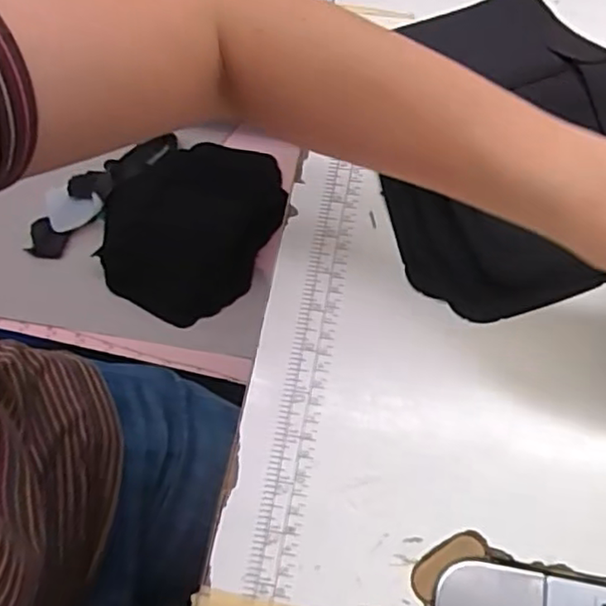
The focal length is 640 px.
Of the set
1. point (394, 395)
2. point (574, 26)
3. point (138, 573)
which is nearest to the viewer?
point (394, 395)

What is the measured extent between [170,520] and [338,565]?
8.64 inches

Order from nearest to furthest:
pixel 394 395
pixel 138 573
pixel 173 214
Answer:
pixel 394 395, pixel 138 573, pixel 173 214

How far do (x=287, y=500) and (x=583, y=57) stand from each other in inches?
13.09

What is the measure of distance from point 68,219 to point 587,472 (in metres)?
0.701

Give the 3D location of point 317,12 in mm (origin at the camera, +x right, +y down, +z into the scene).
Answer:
(7, -140, 308)

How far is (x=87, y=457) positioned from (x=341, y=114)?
31.3cm

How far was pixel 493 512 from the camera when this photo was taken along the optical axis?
1.081ft

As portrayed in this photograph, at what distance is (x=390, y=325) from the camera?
37.4 centimetres

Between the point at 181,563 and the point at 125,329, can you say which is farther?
the point at 125,329

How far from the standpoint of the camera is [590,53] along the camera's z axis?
16.36 inches

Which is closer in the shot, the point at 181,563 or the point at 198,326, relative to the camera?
the point at 181,563

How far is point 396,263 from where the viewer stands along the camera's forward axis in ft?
1.264

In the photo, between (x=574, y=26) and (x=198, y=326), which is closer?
(x=574, y=26)

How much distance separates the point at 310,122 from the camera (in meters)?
0.310

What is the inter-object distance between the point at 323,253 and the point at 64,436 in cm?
23.6

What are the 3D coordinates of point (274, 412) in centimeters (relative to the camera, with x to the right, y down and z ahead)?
(-1.6, 6.1, 35.3)

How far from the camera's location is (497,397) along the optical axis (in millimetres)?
355

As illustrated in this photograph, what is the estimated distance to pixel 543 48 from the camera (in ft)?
1.383

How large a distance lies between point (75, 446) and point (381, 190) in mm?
283

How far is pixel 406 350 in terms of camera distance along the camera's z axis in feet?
1.207

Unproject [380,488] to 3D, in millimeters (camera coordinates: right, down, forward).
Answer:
(41, 98, 337)

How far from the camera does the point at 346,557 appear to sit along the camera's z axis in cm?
32.3
